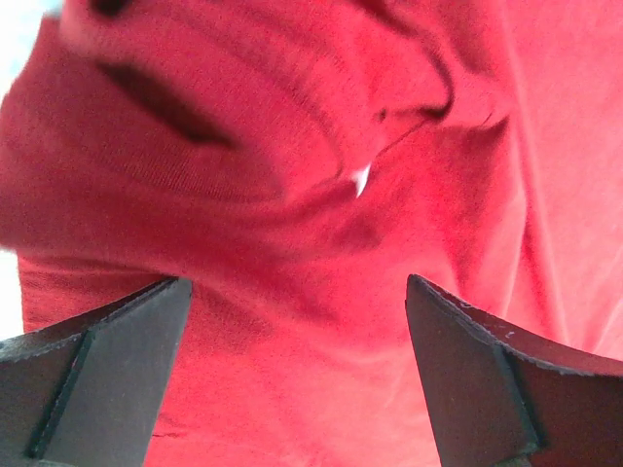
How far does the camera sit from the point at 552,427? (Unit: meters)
~0.058 m

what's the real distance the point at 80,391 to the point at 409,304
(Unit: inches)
~4.3 in

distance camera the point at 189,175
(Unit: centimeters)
~12.9 cm

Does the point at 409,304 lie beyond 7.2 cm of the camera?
yes

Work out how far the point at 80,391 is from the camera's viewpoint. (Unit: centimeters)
~8.1 cm

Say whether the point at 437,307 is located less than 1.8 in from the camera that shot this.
no

